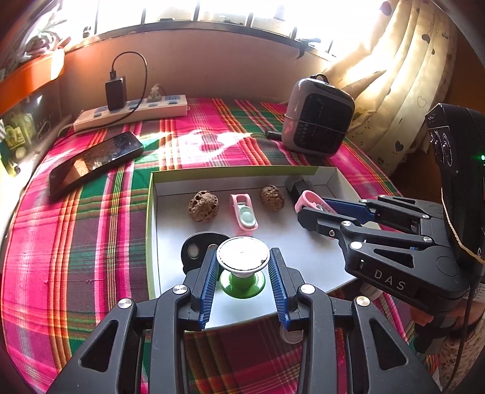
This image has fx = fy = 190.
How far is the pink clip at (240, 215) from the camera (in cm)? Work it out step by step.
True size ≈ 1.9 cm
Edge pixels: (233, 217), (253, 212)
Size in pixels = √((253 − 233)² + (217 − 212)²) = 21 px
Depth = focal length × true size ÷ size in pixels = 190 × 1.9 ÷ 21 = 17.2 cm
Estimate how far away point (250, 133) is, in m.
0.324
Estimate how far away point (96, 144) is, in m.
0.238
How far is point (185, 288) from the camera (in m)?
0.078
